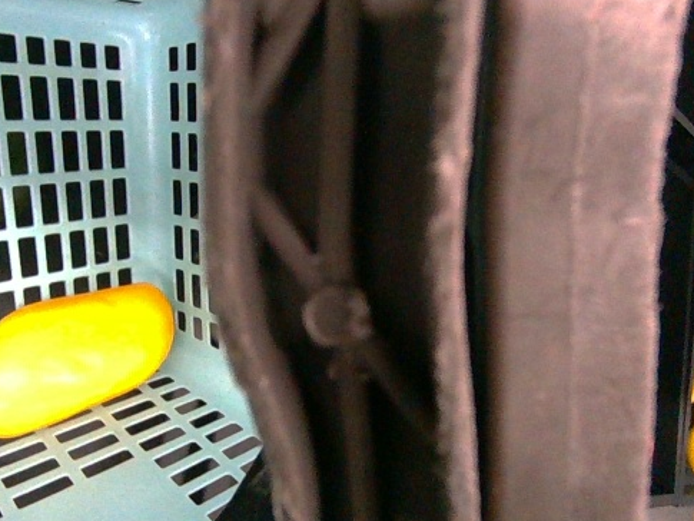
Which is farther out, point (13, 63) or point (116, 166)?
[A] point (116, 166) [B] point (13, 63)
[A]
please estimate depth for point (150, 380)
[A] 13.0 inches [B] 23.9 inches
[A]
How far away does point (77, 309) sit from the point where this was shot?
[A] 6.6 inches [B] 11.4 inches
[B]
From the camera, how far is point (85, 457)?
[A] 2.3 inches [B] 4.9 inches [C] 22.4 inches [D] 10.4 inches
[D]
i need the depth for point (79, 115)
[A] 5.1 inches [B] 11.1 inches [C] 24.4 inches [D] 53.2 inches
[B]
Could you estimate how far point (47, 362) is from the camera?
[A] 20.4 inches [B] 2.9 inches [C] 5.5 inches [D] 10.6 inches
[D]
